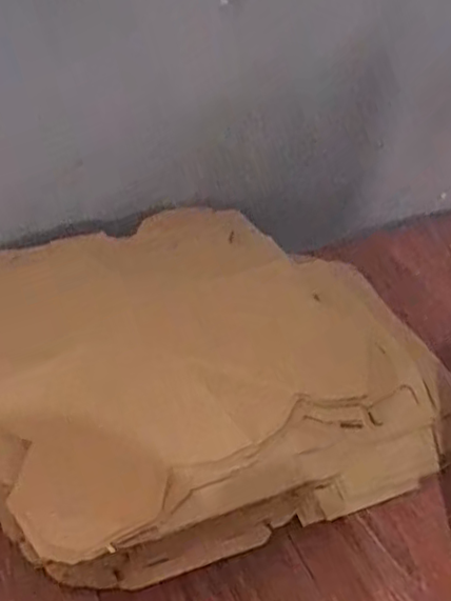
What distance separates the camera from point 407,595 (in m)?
0.41

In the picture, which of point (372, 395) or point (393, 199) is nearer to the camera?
point (372, 395)

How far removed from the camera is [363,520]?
0.46 meters

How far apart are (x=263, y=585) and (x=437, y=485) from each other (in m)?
0.15

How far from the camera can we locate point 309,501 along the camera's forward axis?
0.45 meters

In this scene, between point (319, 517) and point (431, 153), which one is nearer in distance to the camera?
point (319, 517)

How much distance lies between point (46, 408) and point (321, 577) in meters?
0.20

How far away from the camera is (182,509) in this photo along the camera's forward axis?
0.39m

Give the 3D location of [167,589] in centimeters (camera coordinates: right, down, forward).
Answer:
(-3.6, 17.9, 41.7)

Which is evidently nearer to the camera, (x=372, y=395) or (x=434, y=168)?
(x=372, y=395)

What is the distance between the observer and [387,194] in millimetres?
767

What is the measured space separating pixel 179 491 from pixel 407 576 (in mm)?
156

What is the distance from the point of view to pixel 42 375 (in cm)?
44.3

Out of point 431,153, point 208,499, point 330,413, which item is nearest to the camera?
point 208,499

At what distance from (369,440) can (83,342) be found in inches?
7.94

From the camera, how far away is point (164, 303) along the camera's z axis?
0.51m

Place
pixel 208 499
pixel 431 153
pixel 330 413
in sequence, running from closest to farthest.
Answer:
pixel 208 499 → pixel 330 413 → pixel 431 153

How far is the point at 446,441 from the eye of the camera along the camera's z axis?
19.55 inches

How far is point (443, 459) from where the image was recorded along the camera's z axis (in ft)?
1.61

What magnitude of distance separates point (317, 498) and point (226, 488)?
0.282ft

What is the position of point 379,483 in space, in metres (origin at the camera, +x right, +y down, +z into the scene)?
(0.104, 0.124, 0.465)

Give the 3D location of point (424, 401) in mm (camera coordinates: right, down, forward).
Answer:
(141, 73, 495)

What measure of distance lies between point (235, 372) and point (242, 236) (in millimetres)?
149
